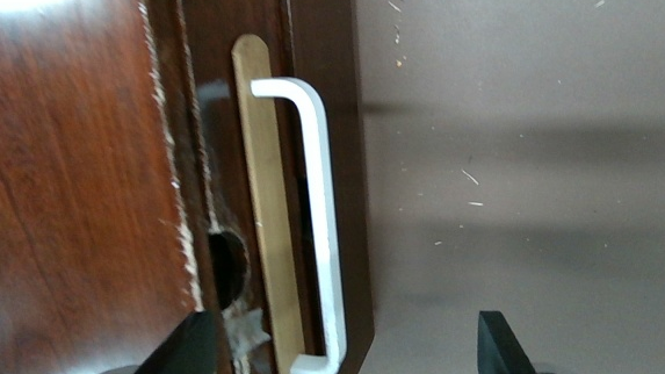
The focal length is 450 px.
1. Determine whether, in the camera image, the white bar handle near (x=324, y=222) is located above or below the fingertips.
Above
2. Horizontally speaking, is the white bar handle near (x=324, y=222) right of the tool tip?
No
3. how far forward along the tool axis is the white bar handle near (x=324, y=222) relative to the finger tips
5.6 centimeters
